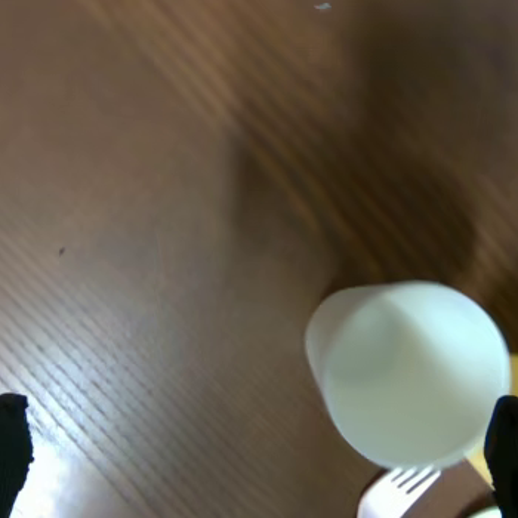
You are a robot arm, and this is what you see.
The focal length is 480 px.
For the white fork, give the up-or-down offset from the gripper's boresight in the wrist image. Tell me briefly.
17.5 cm down.
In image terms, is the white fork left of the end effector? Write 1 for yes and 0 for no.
0
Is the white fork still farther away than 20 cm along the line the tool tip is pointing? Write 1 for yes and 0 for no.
0
